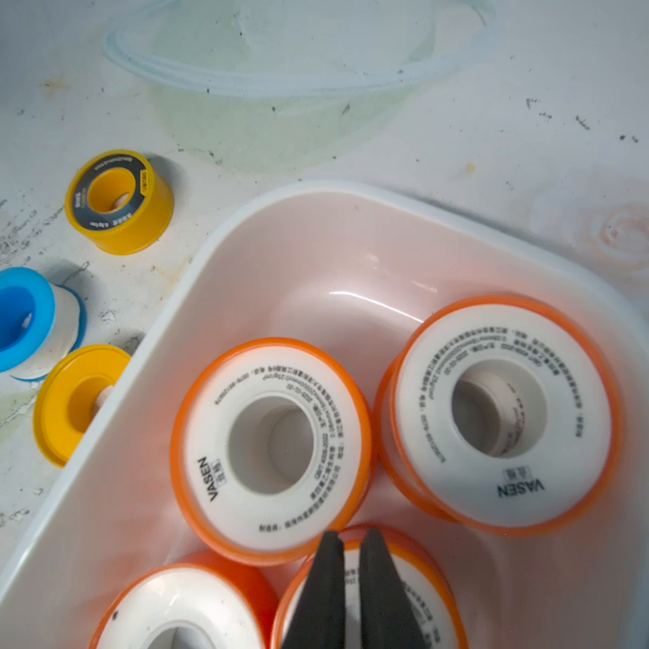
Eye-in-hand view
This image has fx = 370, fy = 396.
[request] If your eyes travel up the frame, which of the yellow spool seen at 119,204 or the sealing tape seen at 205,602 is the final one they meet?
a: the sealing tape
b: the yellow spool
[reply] b: the yellow spool
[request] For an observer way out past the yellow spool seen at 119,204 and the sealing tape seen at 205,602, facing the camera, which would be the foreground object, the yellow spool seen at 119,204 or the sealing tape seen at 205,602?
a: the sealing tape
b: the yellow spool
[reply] b: the yellow spool
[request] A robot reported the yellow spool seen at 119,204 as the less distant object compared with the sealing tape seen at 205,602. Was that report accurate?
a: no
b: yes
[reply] a: no
